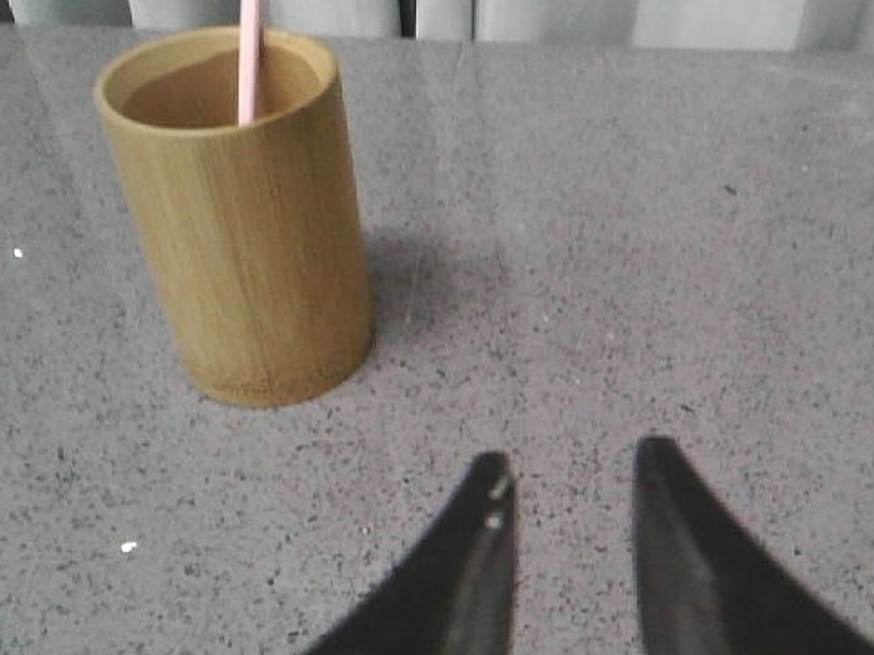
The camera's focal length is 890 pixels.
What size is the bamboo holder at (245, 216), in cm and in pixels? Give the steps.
Actual span: about 14.7 cm
Opposite edges: (199, 29), (314, 395)
Apparent span = sqrt((314 - 199)^2 + (395 - 29)^2) = 384 px
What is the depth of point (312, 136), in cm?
30.2
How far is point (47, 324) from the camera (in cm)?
39.4
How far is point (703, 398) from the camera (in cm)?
37.5
